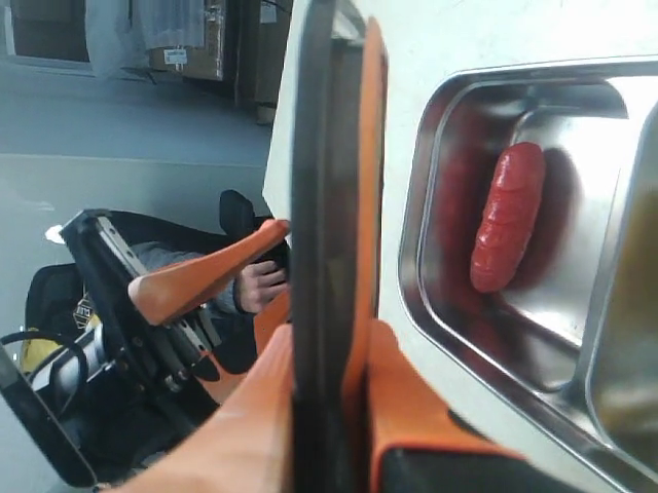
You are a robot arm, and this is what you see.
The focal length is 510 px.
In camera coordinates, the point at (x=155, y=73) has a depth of 1.9m.
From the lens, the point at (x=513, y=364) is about 0.3m away.
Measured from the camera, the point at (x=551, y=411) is 0.2m away.
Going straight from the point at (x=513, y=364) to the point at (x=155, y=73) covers 1.9m.
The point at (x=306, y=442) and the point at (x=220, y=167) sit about 1.6m from each other.
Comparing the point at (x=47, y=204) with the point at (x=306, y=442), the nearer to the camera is the point at (x=306, y=442).
